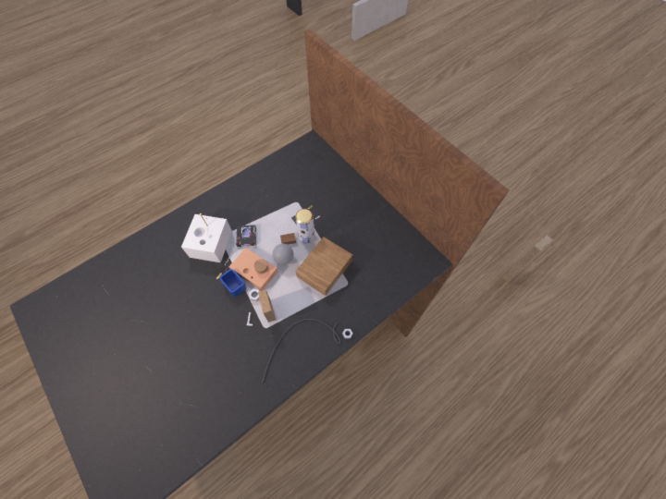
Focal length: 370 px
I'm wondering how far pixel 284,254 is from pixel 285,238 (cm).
9.0
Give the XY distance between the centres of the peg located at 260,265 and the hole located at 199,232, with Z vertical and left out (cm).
22.1
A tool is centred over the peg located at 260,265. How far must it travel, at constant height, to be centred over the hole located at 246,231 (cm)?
15.2
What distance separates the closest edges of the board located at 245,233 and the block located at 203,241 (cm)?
1.9
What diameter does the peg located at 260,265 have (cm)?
4.1
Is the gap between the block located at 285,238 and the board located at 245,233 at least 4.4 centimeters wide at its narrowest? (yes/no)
yes
